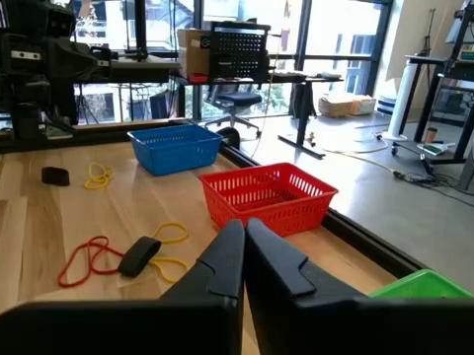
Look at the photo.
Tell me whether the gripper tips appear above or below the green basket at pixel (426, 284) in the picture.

In the picture, the gripper tips are above the green basket at pixel (426, 284).

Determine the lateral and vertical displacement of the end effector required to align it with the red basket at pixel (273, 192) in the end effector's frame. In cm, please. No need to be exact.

The in-plane displacement from the gripper axis to the red basket at pixel (273, 192) amounts to 8 cm right and 14 cm down.

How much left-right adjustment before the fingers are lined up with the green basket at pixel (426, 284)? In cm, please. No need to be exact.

Relative to the jaws, the side-to-side position of the green basket at pixel (426, 284) is 16 cm right.

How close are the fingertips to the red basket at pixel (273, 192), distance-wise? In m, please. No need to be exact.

Right now, the red basket at pixel (273, 192) is 0.39 m from the gripper tips.

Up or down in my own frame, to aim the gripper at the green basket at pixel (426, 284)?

In gripper coordinates, the vertical direction toward the green basket at pixel (426, 284) is down.

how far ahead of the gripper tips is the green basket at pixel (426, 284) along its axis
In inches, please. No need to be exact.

The fingertips would come level with the green basket at pixel (426, 284) after a forward move of 5 in.

